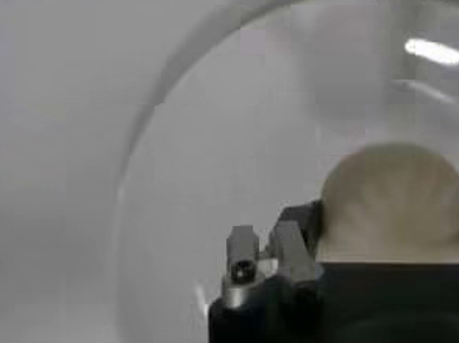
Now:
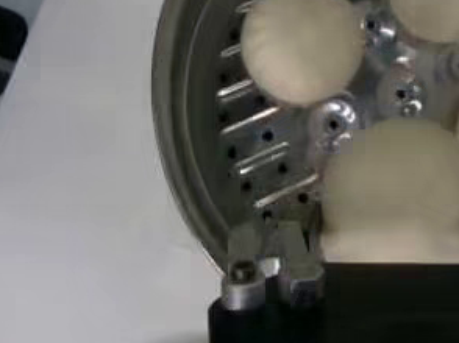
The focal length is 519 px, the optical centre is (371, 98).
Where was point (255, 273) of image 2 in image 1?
on the gripper
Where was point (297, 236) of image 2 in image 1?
on the gripper
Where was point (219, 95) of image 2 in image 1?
out of view
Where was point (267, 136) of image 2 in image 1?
out of view
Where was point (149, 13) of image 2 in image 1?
out of view
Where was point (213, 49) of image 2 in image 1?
out of view
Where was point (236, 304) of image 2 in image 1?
on the gripper
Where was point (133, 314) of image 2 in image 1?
out of view
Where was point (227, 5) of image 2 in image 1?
out of view
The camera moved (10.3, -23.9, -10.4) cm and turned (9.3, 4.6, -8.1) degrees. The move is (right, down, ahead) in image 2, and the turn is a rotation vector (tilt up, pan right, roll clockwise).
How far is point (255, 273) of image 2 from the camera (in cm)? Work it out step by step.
Match in image 1: it moves with the camera, so can't triangulate
Depth: about 14.8 cm
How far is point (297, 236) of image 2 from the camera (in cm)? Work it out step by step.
Match in image 1: it moves with the camera, so can't triangulate
Depth: about 17.5 cm
